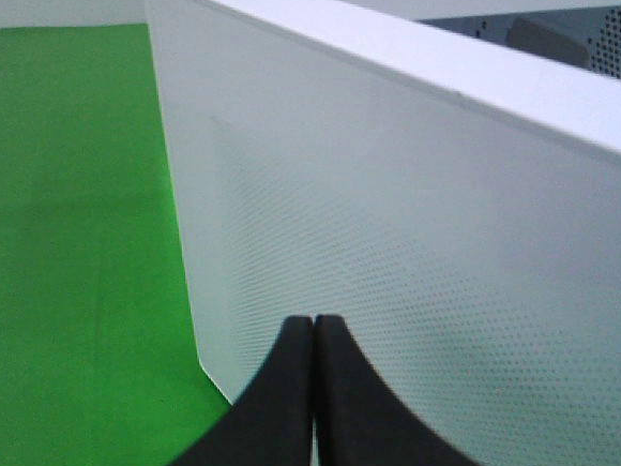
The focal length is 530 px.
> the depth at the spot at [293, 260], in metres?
0.190
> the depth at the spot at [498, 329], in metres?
0.125
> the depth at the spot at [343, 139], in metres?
0.142
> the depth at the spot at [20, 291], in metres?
0.434
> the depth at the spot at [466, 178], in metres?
0.115
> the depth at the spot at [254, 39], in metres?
0.153
